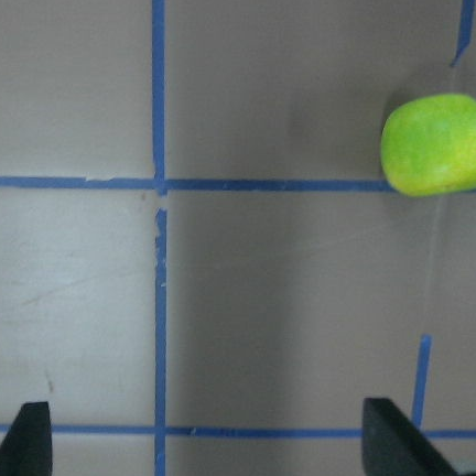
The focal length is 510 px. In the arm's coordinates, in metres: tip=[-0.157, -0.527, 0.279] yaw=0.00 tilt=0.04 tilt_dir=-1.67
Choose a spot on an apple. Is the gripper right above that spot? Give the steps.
Apple: pixel (443, 142)
Where the gripper would land: (181, 241)
Error right in the picture: about 0.185 m
Error up in the picture: about 0.080 m
Picture right, in the arm's axes = (cos(yaw), sin(yaw)) = (cos(0.00), sin(0.00)) = (1.000, 0.000)
Picture up, in the arm's axes = (-sin(yaw), cos(yaw)) = (0.000, 1.000)
Move = error right * picture right + error up * picture up = 0.185 * (1.000, 0.000) + 0.080 * (0.000, 1.000) = (0.185, 0.080) m
Goal = tip + move = (-0.157, -0.527) + (0.185, 0.080) = (0.028, -0.447) m
Distance to move = sqrt(0.185^2 + 0.080^2) = 0.202 m
Lined up (within 0.02 m)? 0.202 >= 0.02, so no
